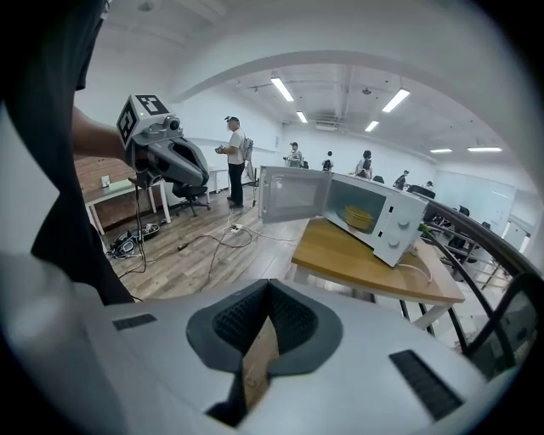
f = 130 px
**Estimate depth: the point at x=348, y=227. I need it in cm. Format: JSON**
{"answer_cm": 55.7}

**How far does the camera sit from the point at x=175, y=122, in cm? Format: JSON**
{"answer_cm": 15.9}

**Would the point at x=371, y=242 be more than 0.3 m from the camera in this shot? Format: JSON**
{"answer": true}

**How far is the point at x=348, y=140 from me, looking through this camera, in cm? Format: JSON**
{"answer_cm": 468.2}

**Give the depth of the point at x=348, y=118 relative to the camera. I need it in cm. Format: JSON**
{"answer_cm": 405.9}

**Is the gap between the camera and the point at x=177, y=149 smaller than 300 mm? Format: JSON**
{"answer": true}

